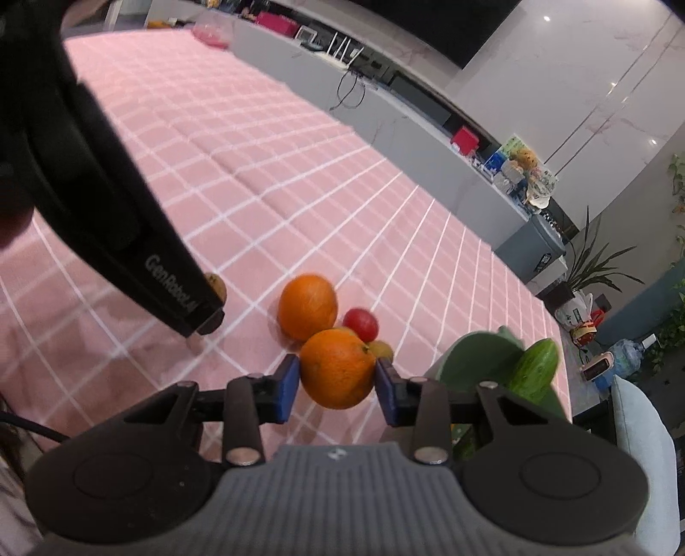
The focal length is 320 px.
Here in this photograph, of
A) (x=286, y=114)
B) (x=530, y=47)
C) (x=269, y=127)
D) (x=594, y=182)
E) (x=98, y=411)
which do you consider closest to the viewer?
(x=98, y=411)

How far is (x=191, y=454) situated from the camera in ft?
0.175

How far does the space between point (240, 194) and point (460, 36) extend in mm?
1714

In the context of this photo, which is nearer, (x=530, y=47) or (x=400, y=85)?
(x=530, y=47)

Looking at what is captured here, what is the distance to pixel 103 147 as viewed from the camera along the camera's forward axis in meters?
0.039

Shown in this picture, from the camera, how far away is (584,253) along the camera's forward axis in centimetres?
153.1

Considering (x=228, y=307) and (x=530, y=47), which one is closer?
(x=228, y=307)

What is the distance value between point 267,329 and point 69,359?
0.140 meters

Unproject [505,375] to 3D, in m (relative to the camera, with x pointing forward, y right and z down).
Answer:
(0.241, 0.143, 0.075)

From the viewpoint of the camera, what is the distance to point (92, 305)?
16.0cm

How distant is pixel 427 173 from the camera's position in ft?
5.199

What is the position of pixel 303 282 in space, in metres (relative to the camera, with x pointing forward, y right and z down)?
(0.219, -0.024, -0.005)

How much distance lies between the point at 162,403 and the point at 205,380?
0.113 meters

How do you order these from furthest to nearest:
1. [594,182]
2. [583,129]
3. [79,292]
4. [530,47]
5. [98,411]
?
1. [594,182]
2. [583,129]
3. [530,47]
4. [79,292]
5. [98,411]

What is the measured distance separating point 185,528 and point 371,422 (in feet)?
0.659

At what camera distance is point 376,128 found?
5.069 feet

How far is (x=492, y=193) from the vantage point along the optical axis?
1495 millimetres

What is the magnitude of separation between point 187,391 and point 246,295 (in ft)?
0.501

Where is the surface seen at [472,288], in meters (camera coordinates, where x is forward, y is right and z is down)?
(0.427, 0.191, -0.001)

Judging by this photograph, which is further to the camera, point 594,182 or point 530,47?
point 594,182

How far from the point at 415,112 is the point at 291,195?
5.356ft

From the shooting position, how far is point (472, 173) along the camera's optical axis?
1489 millimetres

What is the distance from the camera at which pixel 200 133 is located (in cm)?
31.9
